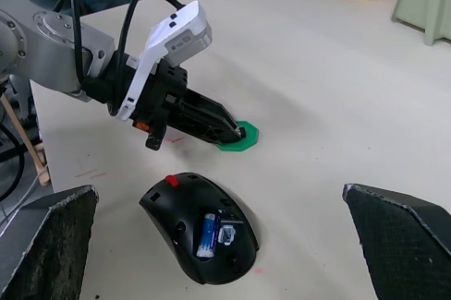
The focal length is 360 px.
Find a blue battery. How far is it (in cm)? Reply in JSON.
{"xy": [207, 234], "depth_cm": 25.7}
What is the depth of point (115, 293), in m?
0.258
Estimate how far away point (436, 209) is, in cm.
7.4
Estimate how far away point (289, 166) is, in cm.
32.2
